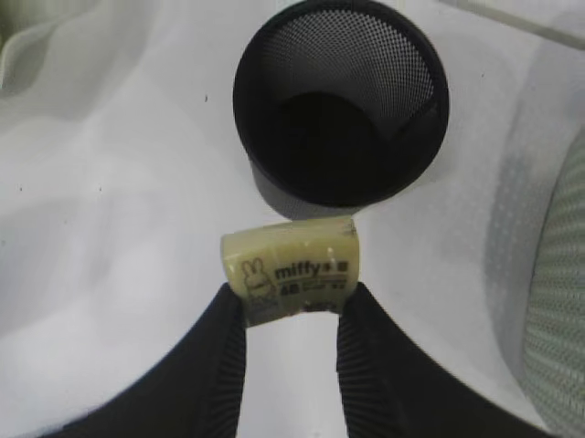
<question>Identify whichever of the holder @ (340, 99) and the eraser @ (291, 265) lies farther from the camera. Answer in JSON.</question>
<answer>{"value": "holder"}</answer>
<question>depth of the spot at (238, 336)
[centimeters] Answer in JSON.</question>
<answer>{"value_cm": 9.7}</answer>
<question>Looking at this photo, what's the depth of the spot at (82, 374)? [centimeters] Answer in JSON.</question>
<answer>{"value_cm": 25.5}</answer>
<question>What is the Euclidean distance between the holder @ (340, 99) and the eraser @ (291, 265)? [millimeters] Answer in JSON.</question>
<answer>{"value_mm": 185}</answer>
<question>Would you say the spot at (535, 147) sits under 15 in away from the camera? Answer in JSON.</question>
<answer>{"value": true}</answer>
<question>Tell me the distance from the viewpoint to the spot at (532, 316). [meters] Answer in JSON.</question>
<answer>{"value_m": 0.245}</answer>
